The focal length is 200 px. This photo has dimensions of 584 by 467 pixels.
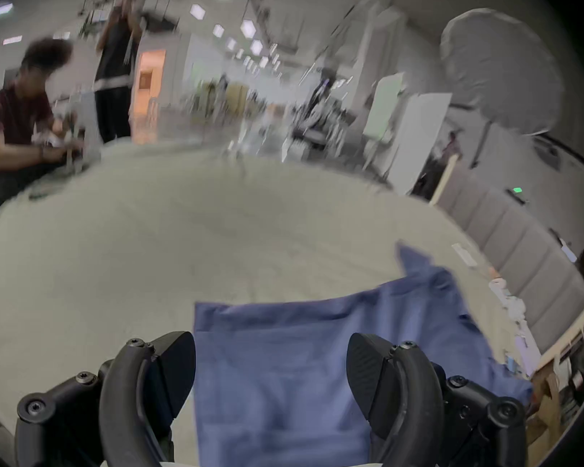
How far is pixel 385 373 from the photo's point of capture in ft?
0.22

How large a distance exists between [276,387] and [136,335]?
0.566 ft

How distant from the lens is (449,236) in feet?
2.58

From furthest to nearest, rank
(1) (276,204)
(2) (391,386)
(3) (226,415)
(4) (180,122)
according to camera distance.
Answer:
(4) (180,122)
(1) (276,204)
(3) (226,415)
(2) (391,386)

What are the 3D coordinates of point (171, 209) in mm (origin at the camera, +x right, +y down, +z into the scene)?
(-255, -53, 384)

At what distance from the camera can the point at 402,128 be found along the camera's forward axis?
3.09 meters

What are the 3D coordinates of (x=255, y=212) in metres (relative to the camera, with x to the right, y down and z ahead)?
(-0.083, -0.049, 0.463)

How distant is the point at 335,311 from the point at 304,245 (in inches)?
6.35

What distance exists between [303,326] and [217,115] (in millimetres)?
6002

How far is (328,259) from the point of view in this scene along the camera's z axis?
0.40 meters

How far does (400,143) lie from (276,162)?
128.67 inches

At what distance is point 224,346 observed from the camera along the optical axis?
0.20m

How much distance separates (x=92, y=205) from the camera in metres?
0.32

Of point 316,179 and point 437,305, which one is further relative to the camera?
point 316,179

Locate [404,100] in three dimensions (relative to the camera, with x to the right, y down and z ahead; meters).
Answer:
(2.196, -2.530, 3.040)

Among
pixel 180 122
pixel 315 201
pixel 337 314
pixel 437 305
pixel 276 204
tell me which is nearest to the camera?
pixel 337 314

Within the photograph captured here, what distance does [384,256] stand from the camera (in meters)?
0.47

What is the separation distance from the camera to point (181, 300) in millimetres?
233

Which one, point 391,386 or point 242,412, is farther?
point 242,412

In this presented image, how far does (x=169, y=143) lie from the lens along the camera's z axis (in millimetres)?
766

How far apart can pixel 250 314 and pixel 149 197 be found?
37.1 centimetres

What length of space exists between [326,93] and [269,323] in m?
4.18

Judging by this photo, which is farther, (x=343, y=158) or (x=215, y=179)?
(x=343, y=158)
